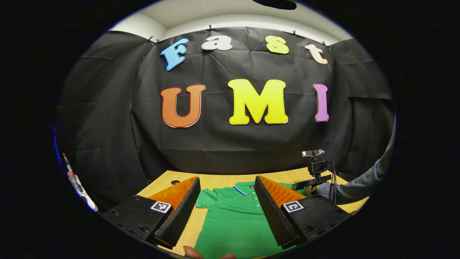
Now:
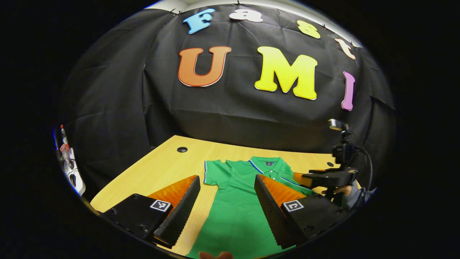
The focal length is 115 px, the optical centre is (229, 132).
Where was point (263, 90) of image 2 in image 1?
[238, 124]
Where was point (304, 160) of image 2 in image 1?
[287, 176]
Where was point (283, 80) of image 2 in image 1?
[253, 111]
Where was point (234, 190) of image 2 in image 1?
[222, 213]
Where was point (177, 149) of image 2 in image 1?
[171, 182]
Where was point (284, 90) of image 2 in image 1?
[256, 121]
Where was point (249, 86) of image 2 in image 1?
[225, 123]
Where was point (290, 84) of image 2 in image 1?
[261, 113]
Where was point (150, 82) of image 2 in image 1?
[139, 123]
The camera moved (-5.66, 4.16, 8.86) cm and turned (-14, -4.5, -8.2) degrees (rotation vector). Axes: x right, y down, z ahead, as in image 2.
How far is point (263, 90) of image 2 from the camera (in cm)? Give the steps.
Match in image 1: (238, 124)
Lens distortion: too large to triangulate
Estimated depth ≈ 50.7 cm
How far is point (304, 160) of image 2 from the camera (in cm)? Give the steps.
Match in image 1: (287, 176)
Lens distortion: too large to triangulate
Estimated depth ≈ 48.9 cm
